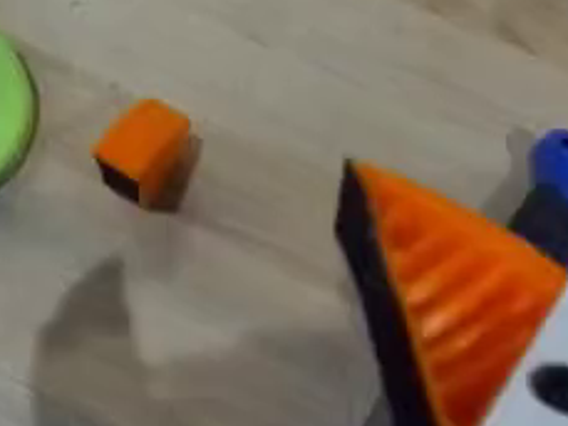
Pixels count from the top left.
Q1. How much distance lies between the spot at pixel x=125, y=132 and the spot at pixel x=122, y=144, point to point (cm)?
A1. 0.7 centimetres

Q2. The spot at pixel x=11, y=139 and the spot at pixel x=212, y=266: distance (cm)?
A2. 10.6 centimetres

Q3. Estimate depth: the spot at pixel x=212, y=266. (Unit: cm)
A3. 40.9 centimetres

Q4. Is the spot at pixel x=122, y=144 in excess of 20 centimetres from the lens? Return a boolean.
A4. true

